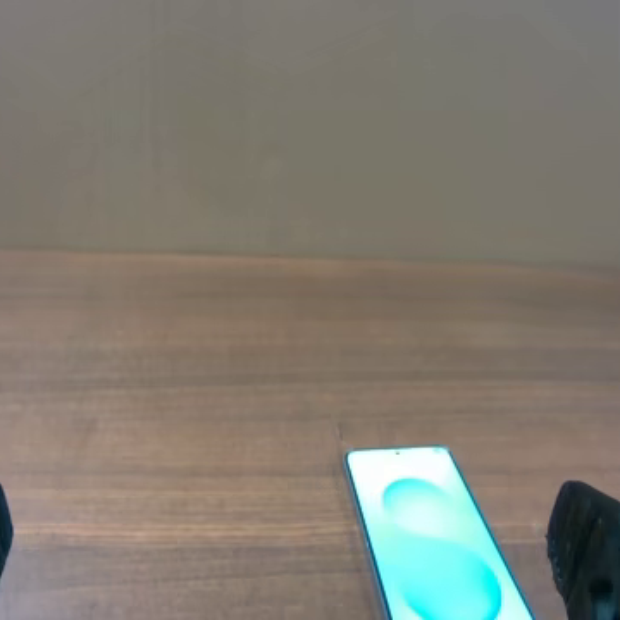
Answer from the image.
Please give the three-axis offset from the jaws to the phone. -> To bring the fingertips to the phone, the gripper must move 8 cm right, 17 cm down and 13 cm forward.
